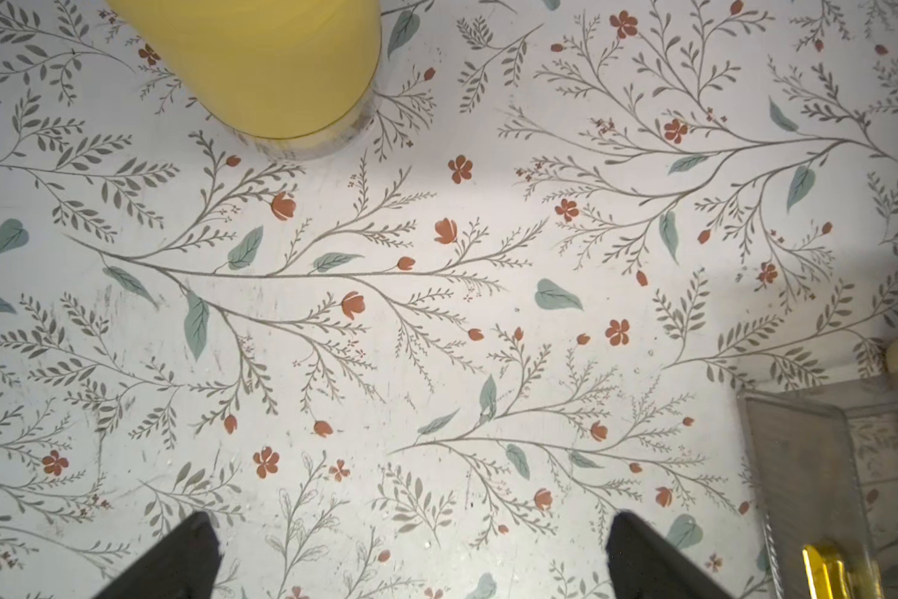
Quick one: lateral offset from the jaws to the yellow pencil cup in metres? left: 0.050 m
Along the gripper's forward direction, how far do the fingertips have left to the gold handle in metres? 0.063 m
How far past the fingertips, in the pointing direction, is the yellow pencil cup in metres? 0.094 m
